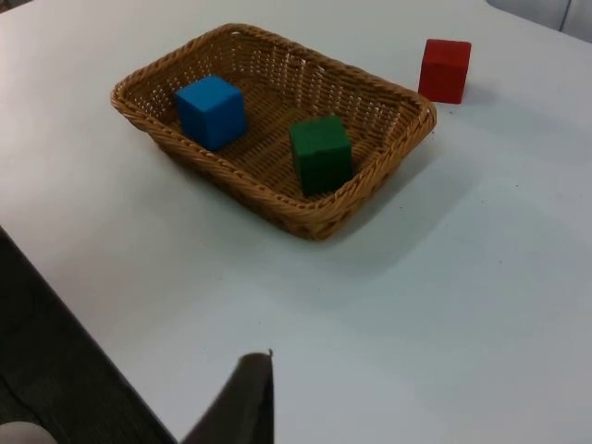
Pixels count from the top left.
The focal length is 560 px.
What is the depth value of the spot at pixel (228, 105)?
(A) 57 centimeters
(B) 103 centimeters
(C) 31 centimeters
(A)
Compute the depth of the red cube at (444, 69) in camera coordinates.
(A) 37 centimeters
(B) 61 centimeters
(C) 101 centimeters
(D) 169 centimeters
(B)
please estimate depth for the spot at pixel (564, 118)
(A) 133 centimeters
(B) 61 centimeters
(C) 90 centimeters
(B)
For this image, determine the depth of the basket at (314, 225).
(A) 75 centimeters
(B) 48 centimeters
(B)
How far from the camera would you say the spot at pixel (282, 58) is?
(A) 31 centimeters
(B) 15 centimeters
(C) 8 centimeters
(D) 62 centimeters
(D)
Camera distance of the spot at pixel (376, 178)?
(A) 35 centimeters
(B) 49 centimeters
(B)
